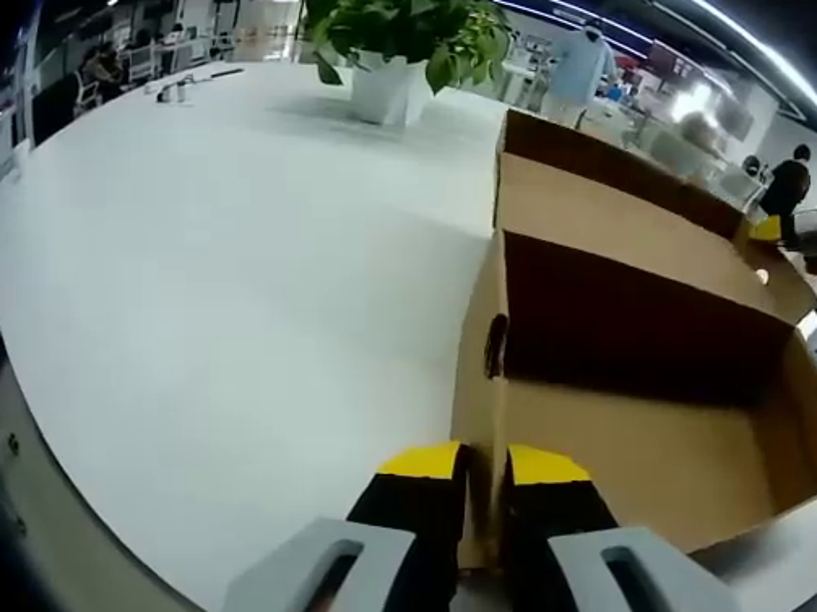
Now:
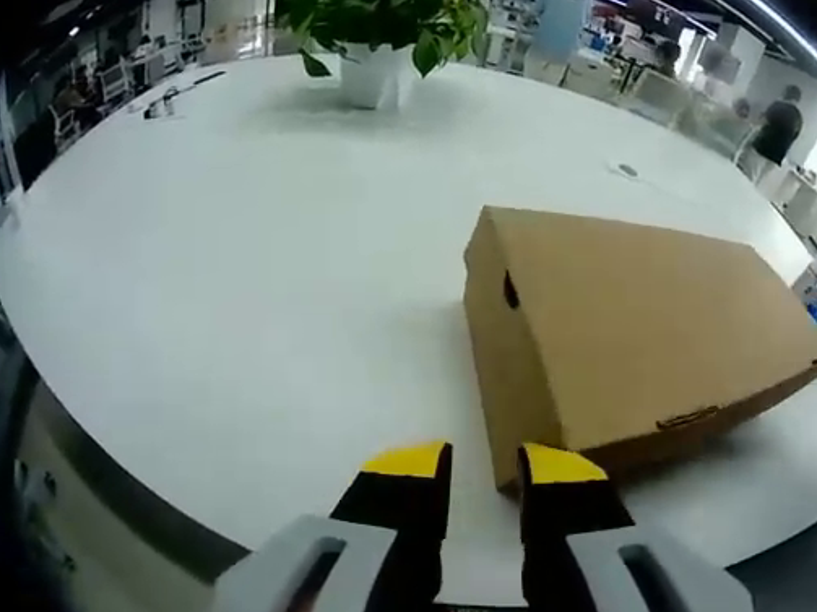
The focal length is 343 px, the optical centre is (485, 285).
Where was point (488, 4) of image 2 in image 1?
[511, 40]
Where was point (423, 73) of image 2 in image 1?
[434, 91]
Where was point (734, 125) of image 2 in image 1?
[743, 184]
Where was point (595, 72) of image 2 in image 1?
[609, 120]
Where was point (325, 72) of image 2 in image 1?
[337, 81]
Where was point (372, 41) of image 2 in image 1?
[387, 51]
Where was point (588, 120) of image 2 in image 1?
hidden
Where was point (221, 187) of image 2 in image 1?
[209, 178]
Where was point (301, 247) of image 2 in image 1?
[273, 252]
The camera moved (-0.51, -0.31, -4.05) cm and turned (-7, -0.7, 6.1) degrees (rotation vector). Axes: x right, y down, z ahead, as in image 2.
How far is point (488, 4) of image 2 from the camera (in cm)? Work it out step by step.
In image 1: (511, 40)
Lens distortion: too large to triangulate
Depth ≈ 384.3 cm
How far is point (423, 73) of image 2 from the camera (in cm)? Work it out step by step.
In image 1: (434, 91)
Lens distortion: too large to triangulate
Depth ≈ 43.1 cm
